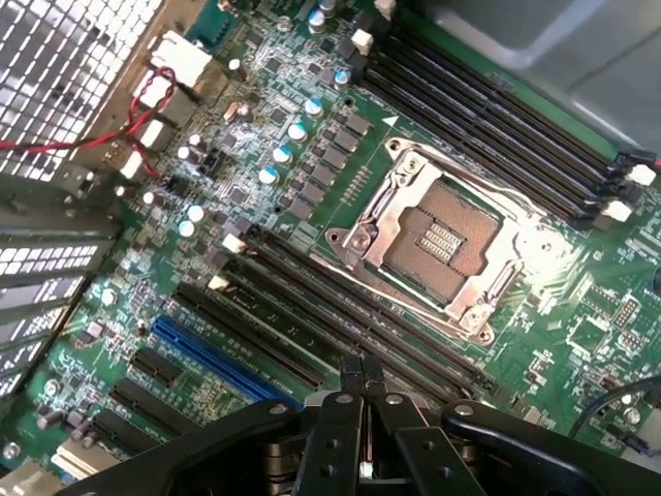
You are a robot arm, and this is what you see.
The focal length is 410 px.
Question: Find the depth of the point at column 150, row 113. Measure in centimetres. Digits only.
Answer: 18.8

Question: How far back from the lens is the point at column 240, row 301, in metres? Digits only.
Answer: 0.210

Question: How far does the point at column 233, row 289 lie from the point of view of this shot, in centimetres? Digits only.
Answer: 20.7

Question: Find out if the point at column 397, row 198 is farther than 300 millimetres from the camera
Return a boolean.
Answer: false

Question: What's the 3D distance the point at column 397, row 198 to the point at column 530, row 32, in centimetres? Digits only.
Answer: 9.3

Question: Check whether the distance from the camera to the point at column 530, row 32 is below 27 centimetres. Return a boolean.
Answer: true

